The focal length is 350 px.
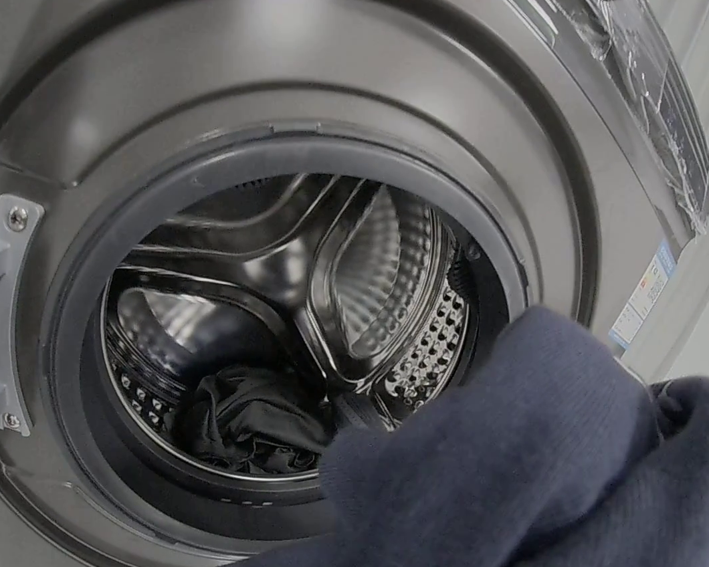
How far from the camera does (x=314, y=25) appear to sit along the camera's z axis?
0.136 metres

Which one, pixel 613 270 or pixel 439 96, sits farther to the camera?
pixel 613 270

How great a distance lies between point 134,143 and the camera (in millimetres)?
135

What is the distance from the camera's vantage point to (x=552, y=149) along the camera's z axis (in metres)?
0.186

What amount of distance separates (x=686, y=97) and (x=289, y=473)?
1.701ft

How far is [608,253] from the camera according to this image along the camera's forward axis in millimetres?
226

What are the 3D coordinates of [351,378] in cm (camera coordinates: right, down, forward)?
(-0.8, 15.6, 56.1)

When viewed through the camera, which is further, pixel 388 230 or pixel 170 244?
pixel 388 230

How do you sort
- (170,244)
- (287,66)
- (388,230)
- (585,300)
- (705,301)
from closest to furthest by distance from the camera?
(287,66) < (585,300) < (170,244) < (388,230) < (705,301)

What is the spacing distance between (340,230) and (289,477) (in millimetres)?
306

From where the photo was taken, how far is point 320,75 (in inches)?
5.78

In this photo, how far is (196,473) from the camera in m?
0.268

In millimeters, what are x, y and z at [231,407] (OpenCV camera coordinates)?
(-136, 129, 355)

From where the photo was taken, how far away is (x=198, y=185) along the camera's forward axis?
0.470 feet

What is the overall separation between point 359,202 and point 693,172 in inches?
15.19

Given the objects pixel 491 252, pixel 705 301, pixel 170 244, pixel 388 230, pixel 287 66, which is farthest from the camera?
pixel 705 301

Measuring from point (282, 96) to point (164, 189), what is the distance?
0.063 m

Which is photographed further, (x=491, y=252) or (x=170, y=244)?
(x=170, y=244)

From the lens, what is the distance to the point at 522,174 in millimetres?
191

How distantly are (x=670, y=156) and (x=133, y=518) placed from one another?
0.484 m

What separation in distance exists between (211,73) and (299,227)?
310 mm

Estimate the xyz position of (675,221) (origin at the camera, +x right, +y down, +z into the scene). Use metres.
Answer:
(0.297, -0.071, 0.241)

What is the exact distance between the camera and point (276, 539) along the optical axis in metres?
0.244
